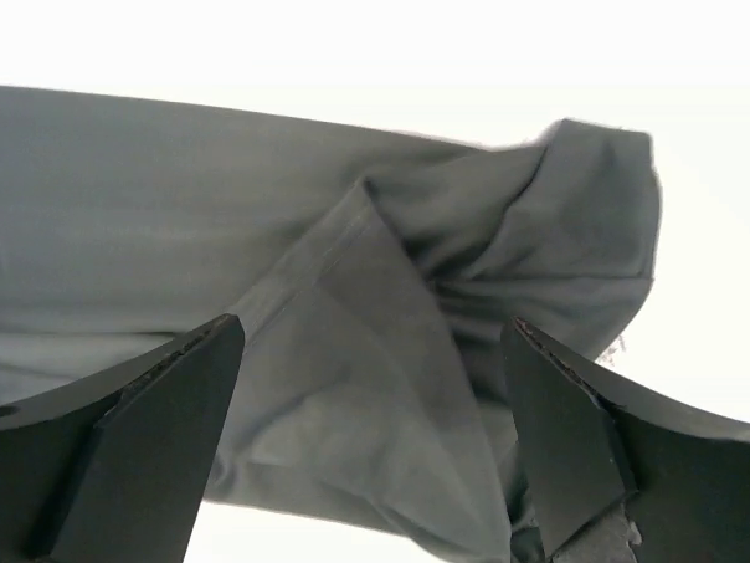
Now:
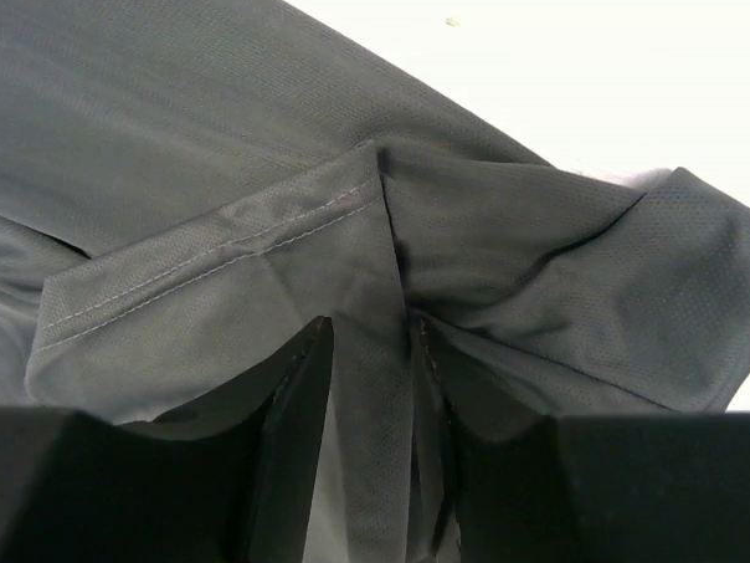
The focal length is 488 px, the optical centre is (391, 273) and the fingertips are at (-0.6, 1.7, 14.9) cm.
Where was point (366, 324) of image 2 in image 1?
[403, 303]
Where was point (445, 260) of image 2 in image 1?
[437, 239]
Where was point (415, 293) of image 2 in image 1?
[427, 270]
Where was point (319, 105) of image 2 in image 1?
[311, 169]
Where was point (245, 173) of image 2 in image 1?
[279, 235]
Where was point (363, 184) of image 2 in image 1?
[363, 211]
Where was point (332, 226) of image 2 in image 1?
[353, 247]
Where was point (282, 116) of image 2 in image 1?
[287, 185]
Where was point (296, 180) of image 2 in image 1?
[318, 225]
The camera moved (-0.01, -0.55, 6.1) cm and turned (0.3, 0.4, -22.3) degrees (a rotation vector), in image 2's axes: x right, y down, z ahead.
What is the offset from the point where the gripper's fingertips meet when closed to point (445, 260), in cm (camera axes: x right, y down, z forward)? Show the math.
In image 1: (437, 239)
Lens distortion: small
Without the rotation = (437, 239) rotated by (-0.3, -0.4, 22.3) degrees = (443, 261)
Shift in x = 443 − 445 = -2 px, too small to triangulate
Depth ≈ 13.7 cm
Right of the camera = (x − centre x) × depth / focal length = (445 − 391) × 13.7 / 488 = 1.5 cm
Down from the camera = (y − centre y) × depth / focal length = (260 − 273) × 13.7 / 488 = -0.4 cm
From the fingertips = (right, down, depth) − fingertips = (1.5, -0.4, 13.7) − (-0.6, 1.7, 14.9) = (2.1, -2.1, -1.2) cm
Is that point where the fingertips would close? no
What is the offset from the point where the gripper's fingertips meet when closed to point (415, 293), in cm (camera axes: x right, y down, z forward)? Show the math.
In image 1: (427, 270)
Lens distortion: too large to triangulate
Depth ≈ 14.3 cm
Right of the camera = (x − centre x) × depth / focal length = (415 − 391) × 14.3 / 488 = 0.7 cm
Down from the camera = (y − centre y) × depth / focal length = (293 − 273) × 14.3 / 488 = 0.6 cm
From the fingertips = (right, down, depth) − fingertips = (0.7, 0.6, 14.3) − (-0.6, 1.7, 14.9) = (1.3, -1.1, -0.6) cm
Is that point where the fingertips would close? maybe
